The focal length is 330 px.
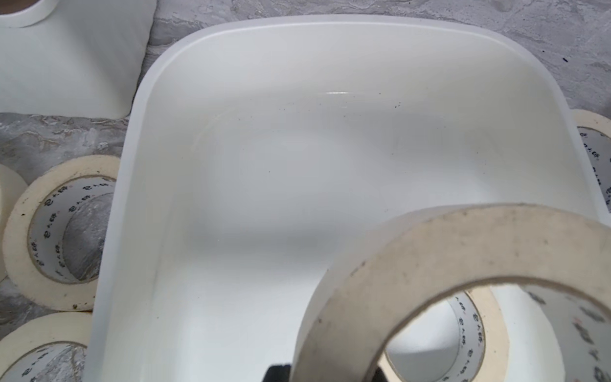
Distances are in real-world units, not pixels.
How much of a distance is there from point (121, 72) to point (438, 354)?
355 mm

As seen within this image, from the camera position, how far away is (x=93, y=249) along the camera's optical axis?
291mm

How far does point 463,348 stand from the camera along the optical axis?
262mm

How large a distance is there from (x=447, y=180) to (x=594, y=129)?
0.495 ft

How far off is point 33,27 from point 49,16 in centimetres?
1.2

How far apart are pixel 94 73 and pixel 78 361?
20.9 cm

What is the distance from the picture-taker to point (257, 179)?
0.312 metres

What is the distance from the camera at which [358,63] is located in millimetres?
297

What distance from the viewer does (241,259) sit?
0.288 m

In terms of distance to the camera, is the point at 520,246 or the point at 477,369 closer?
the point at 520,246

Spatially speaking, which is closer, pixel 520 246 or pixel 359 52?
pixel 520 246

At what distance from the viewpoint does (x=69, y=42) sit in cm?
23.8

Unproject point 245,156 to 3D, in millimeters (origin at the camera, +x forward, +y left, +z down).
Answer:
(319, 56, -30)

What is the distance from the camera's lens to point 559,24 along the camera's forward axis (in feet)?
1.265

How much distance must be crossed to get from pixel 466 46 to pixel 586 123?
0.153m

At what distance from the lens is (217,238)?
0.964 ft

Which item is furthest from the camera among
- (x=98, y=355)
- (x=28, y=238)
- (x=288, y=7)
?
(x=288, y=7)

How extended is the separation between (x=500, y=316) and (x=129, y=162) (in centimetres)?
28.7

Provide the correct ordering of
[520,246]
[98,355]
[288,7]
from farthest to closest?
[288,7]
[98,355]
[520,246]

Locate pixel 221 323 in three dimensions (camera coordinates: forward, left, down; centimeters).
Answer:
(27.1, 6.8, 10.2)

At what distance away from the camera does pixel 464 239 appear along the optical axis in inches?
2.72

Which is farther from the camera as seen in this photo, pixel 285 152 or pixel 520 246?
pixel 285 152

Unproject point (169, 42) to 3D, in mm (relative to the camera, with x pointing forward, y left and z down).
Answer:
(362, 142, -146)
